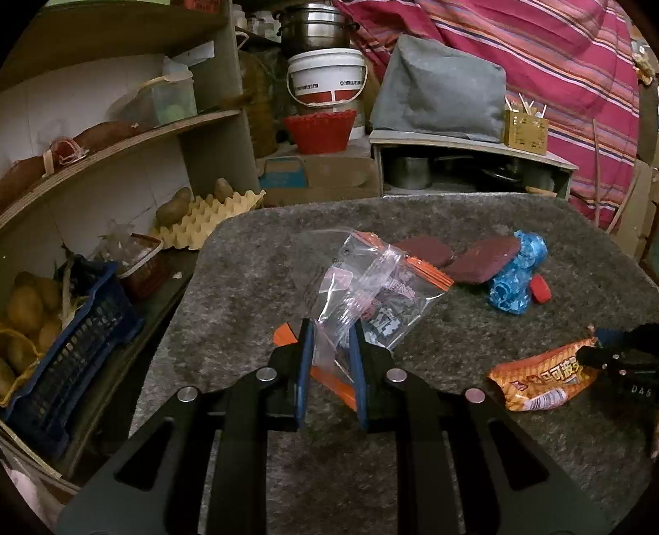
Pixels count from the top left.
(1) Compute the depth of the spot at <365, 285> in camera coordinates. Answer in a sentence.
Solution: Looking through the camera, the spot at <365, 285> is about 0.143 m away.
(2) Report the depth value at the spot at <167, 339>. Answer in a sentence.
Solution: Seen from the camera, the spot at <167, 339> lies at a depth of 0.224 m.
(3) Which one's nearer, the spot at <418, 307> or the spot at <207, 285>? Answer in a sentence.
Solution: Between the spot at <418, 307> and the spot at <207, 285>, the lens is nearest to the spot at <418, 307>.
